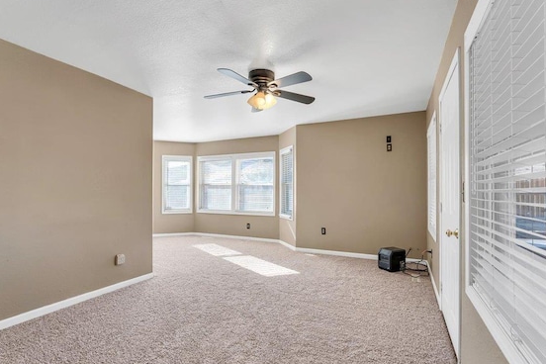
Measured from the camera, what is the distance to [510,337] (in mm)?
1052

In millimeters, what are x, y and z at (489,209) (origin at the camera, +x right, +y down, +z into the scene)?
(1032, 130, 1412)

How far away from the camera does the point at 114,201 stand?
146 inches

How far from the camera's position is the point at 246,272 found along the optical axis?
14.4 feet

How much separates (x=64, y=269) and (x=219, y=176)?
15.6 feet

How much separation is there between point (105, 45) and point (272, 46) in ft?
4.92

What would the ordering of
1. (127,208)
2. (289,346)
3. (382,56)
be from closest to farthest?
(289,346) → (382,56) → (127,208)

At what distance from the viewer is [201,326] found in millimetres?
2639

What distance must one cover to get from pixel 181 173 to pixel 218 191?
111 cm

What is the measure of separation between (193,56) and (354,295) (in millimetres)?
3039

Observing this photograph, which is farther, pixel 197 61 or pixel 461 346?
pixel 197 61

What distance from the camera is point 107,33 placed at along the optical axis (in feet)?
8.36

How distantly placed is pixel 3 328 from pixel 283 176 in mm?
4938

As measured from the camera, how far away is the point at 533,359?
0.89 meters

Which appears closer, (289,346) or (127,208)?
(289,346)

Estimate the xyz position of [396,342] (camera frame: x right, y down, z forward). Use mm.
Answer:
(963, 1257, 2312)

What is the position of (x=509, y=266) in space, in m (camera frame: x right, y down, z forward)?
(0.89, 0.32, 1.11)

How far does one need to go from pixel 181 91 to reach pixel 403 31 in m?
2.72

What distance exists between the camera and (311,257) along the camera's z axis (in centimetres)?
527

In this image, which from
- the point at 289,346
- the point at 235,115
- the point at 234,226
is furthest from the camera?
the point at 234,226

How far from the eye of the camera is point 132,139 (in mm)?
3962

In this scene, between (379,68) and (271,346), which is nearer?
(271,346)

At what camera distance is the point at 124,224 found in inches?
151
